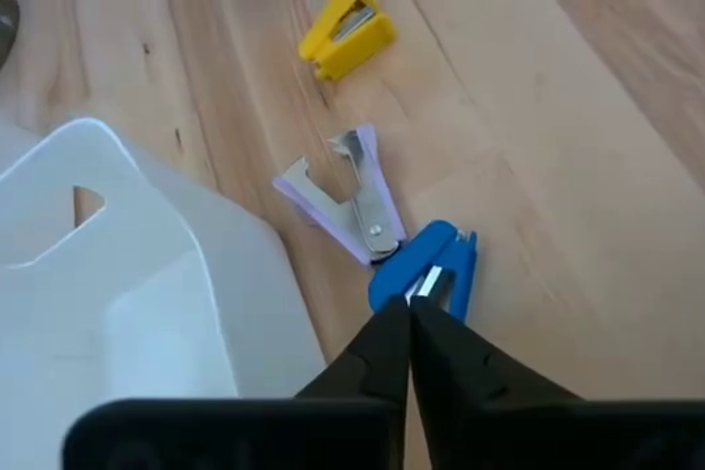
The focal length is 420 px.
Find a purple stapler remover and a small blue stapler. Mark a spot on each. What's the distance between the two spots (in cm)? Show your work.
Purple stapler remover: pixel (360, 221), depth ≈ 15.5 cm
Small blue stapler: pixel (430, 268), depth ≈ 14.5 cm
Difference in the image plane ≈ 2.9 cm
Depth difference = 15.5 - 14.5 = 1.0 cm
Straight-line distance = sqrt(difference in the image plane^2 + depth difference^2) = sqrt(2.9^2 + 1.0^2) = 3.1 cm
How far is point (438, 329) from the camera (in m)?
0.083
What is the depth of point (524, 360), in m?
0.134
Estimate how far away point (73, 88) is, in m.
0.283
